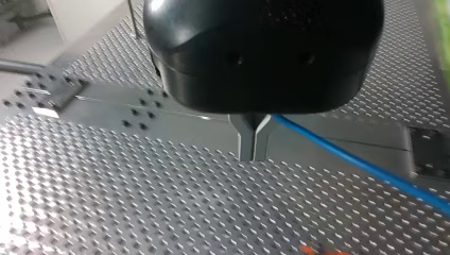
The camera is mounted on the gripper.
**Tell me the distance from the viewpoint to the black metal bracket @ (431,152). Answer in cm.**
~47.5 cm

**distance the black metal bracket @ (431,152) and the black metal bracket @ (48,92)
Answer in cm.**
~65.5 cm

